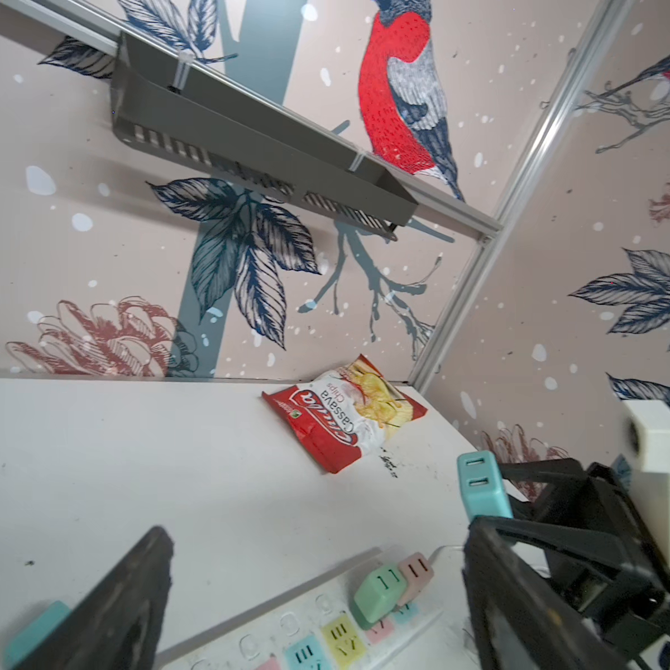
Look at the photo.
the 3d offset from hand to the white power strip in hand frame
Roughly is fine.
Answer:
Left by 1 cm, down by 30 cm, forward by 13 cm
